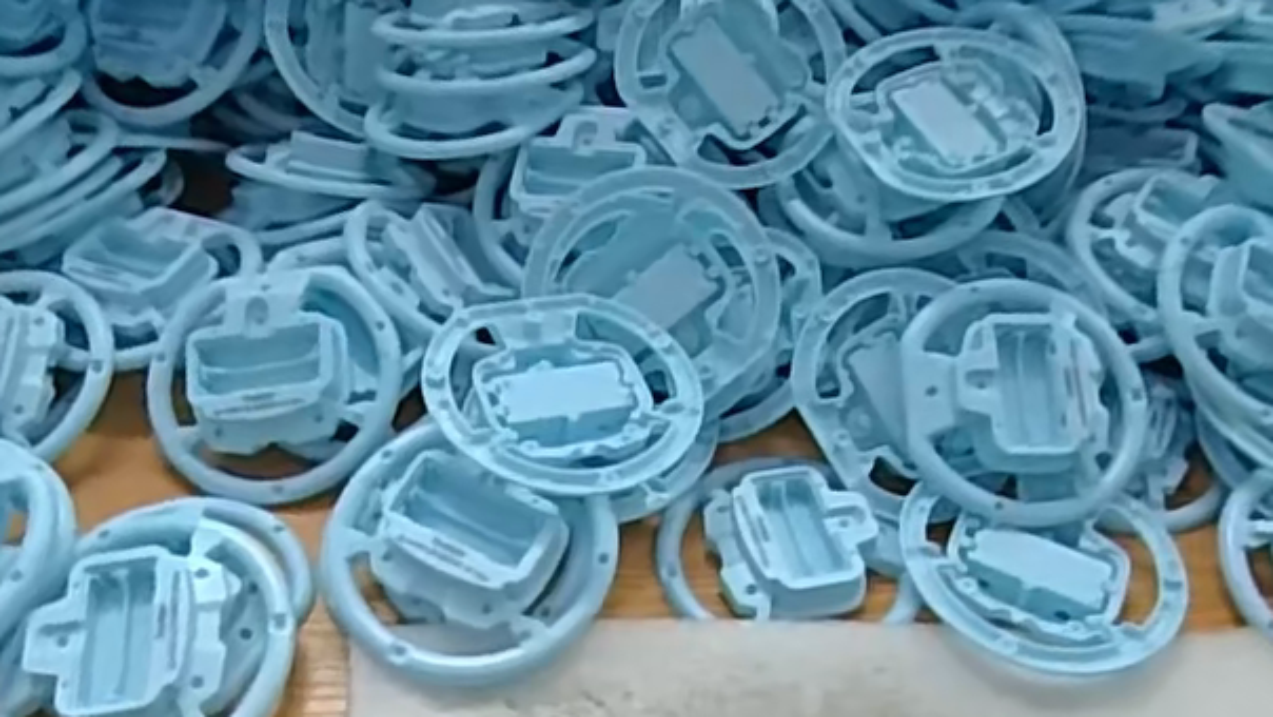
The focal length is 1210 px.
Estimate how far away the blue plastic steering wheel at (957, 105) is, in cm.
53.7
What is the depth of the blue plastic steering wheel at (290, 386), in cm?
50.9
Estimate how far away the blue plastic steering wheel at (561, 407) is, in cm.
47.2
